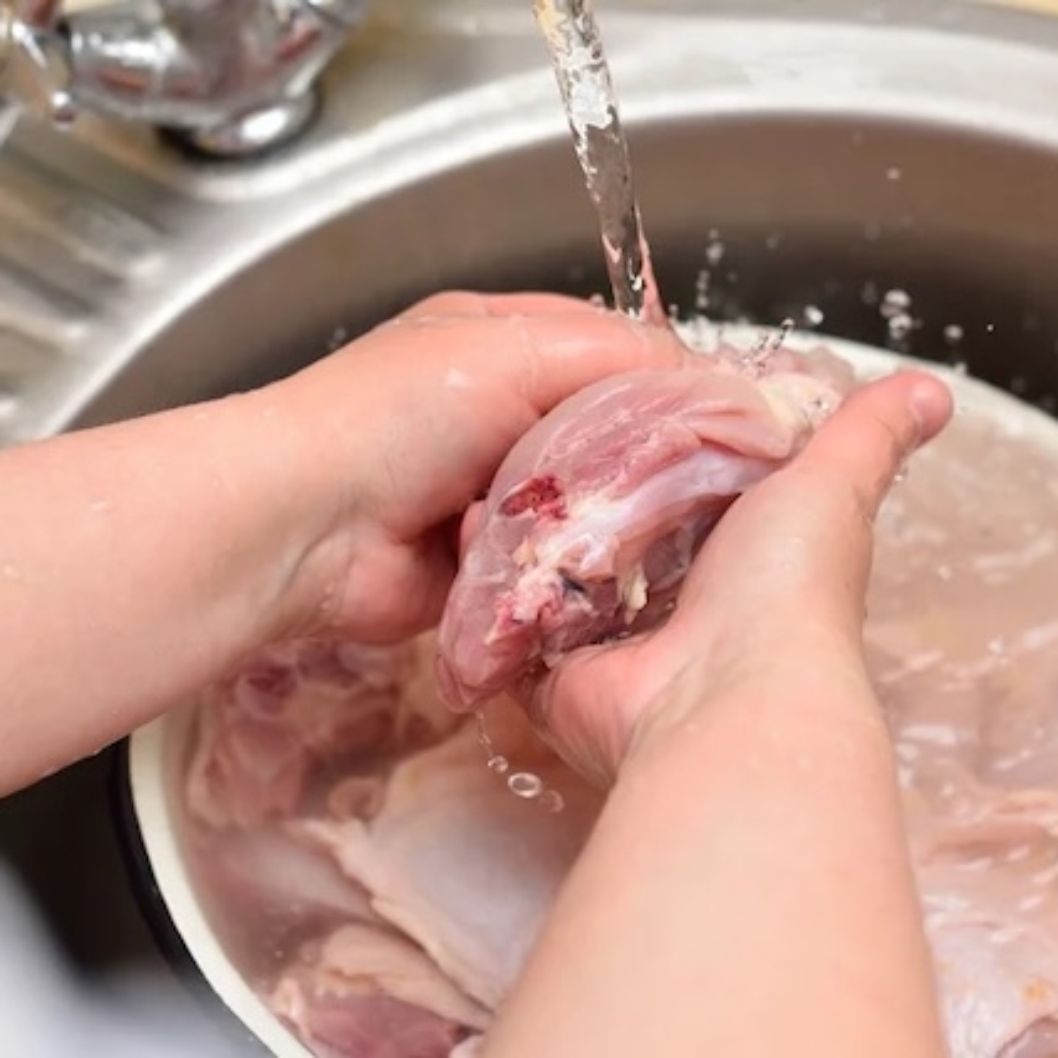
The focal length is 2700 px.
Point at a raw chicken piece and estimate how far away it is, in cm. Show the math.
Pixel: (618, 509)
Opposite edges: (439, 667), (826, 355)
Size in pixels = √((826 − 439)² + (667 − 355)²) = 497 px
Physical size ≈ 12.0 cm
Depth = focal length × physical size ÷ size in pixels = 2700 × 12.0 ÷ 497 = 65.2 cm
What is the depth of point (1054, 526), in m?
0.782
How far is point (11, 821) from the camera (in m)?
0.761
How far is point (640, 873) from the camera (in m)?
0.549
